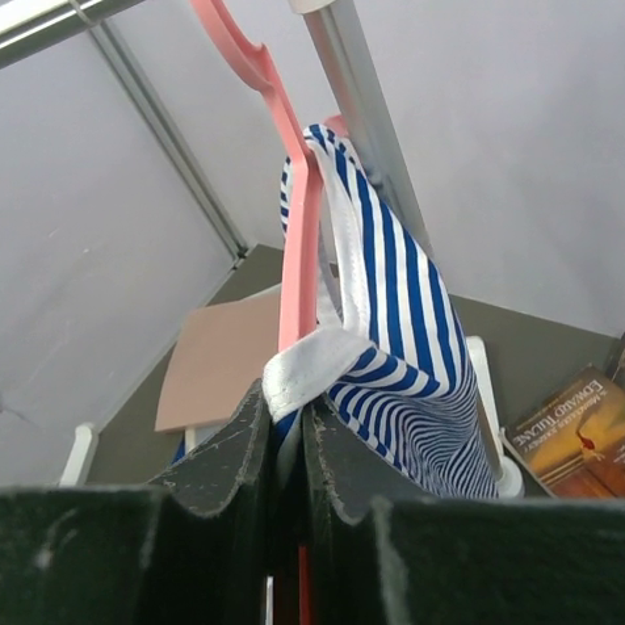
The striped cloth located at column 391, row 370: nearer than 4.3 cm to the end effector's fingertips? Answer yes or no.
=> yes
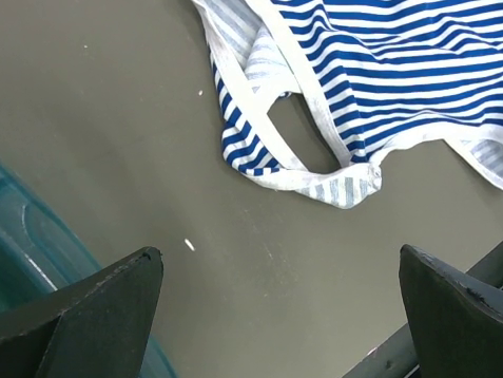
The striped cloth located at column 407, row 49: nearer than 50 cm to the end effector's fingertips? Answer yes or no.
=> yes
